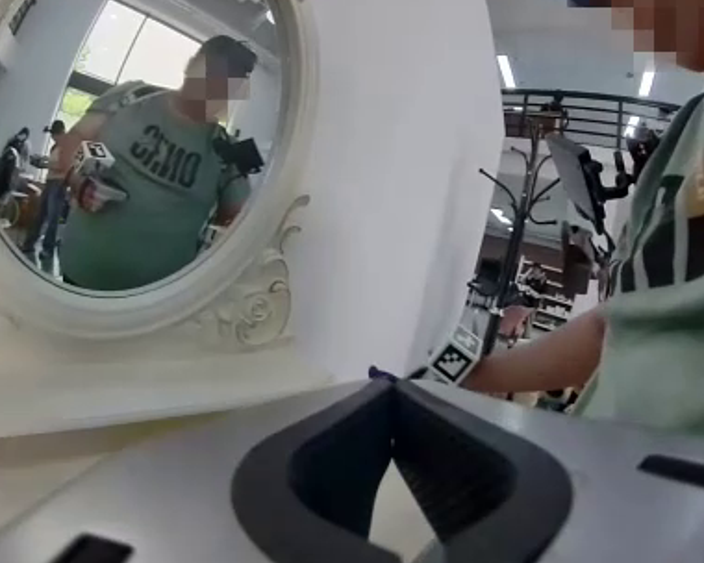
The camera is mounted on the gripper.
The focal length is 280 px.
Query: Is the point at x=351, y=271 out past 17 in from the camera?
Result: Yes.
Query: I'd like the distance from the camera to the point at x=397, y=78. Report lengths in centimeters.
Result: 60.0 cm, roughly.
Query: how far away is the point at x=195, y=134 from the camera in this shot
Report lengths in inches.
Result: Estimated at 15.0 in.
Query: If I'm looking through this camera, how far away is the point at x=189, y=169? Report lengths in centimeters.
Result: The camera is 39.6 cm from the point at x=189, y=169.
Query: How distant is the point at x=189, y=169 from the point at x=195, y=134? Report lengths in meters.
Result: Just about 0.056 m.
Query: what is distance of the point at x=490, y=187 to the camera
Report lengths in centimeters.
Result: Its depth is about 149.2 cm.
